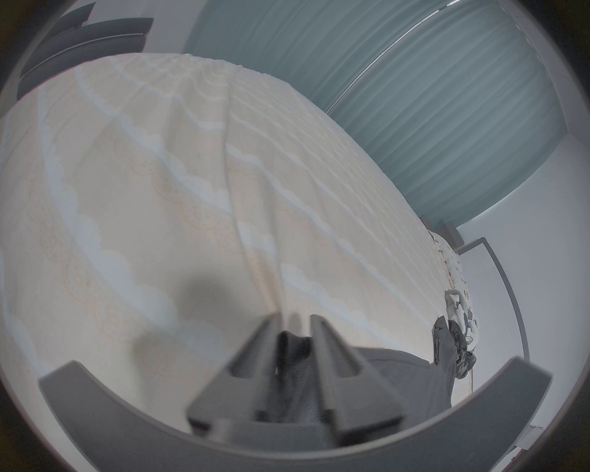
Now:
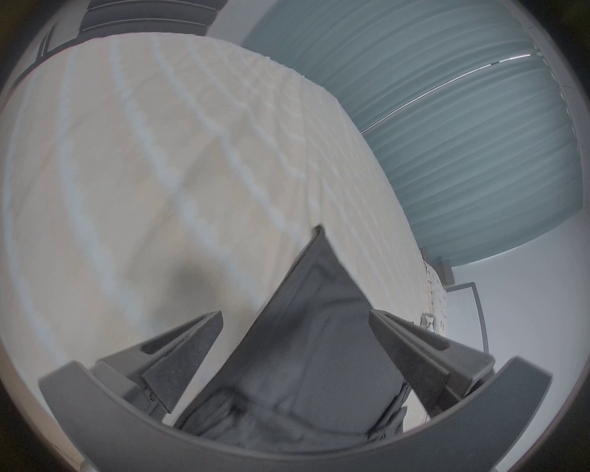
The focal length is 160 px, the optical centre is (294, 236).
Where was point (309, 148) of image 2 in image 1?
[240, 135]
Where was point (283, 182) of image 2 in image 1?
[167, 218]
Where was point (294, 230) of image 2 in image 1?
[202, 321]
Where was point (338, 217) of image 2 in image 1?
[310, 234]
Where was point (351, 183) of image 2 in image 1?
[325, 168]
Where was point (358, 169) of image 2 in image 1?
[332, 147]
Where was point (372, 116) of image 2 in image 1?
[334, 90]
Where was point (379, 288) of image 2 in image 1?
[398, 309]
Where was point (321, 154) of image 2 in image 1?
[266, 139]
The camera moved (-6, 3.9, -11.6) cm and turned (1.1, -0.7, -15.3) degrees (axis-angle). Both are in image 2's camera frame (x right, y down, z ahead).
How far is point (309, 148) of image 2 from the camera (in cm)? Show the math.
Same point in image 1: (240, 135)
Lens distortion: too large to triangulate
Depth ≈ 29.1 cm
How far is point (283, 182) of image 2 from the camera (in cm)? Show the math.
Same point in image 1: (167, 218)
Lens distortion: too large to triangulate
Depth ≈ 20.1 cm
